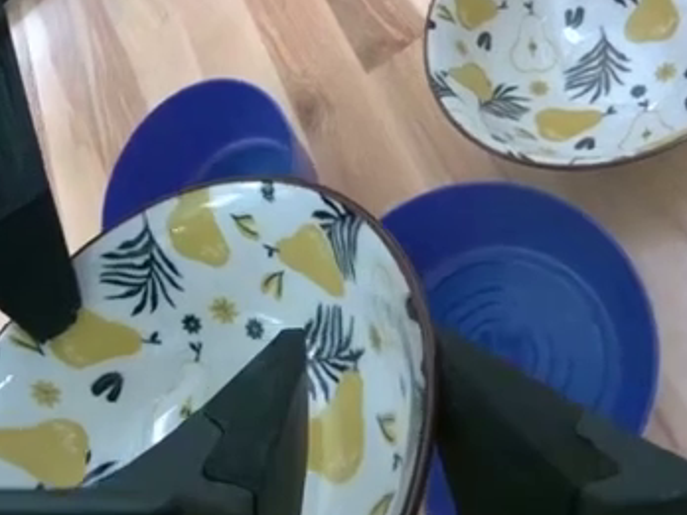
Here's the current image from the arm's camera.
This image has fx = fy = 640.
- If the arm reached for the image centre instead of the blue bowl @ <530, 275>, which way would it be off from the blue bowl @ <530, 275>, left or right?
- left
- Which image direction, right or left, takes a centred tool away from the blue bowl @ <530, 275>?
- left
